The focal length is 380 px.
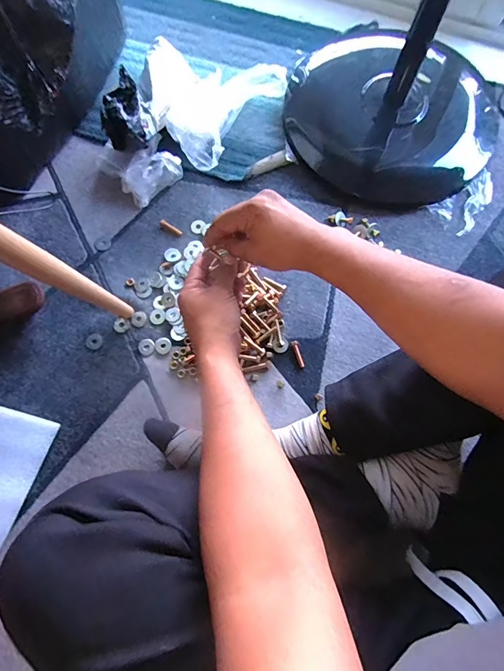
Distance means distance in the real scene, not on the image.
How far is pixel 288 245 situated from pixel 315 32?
563 millimetres

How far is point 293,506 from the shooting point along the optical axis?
31.6 cm

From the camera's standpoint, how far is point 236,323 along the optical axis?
1.445 ft

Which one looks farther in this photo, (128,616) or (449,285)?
(449,285)

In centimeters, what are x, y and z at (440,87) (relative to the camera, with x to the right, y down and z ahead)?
(36.1, -47.5, 73.0)

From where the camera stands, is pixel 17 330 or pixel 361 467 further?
pixel 17 330

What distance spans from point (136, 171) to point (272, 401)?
1.412 ft

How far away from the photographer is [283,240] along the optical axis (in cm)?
41.4

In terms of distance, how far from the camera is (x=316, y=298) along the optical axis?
0.60m

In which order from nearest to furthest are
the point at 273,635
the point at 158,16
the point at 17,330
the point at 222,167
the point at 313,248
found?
the point at 273,635
the point at 313,248
the point at 17,330
the point at 222,167
the point at 158,16

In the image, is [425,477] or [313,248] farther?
[425,477]

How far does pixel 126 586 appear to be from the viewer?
0.29m

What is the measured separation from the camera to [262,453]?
0.34m

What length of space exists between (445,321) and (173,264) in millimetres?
419

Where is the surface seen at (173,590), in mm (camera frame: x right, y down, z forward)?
(-61, 199, 296)

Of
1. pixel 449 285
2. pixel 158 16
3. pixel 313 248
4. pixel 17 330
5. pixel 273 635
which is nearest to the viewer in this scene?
pixel 273 635

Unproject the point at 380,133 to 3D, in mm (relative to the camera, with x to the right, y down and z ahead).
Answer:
(225, -354, 666)

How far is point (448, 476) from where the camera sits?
45.4 centimetres

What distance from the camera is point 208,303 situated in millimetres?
438

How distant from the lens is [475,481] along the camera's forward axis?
458mm

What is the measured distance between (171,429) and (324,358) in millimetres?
245

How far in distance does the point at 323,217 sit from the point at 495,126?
350 millimetres

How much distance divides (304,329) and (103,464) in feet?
1.15
